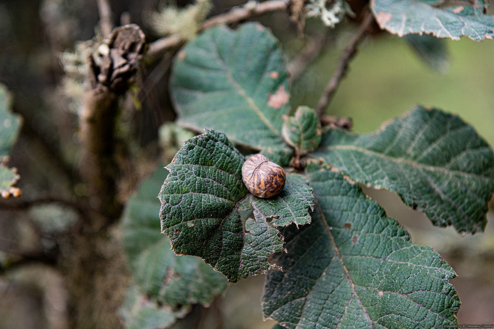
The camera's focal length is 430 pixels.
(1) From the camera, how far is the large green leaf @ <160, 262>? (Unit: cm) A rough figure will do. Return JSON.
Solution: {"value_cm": 21}
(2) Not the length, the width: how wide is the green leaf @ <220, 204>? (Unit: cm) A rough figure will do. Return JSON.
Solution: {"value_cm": 5}
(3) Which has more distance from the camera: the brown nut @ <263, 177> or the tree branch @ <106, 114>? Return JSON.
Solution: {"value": "tree branch"}
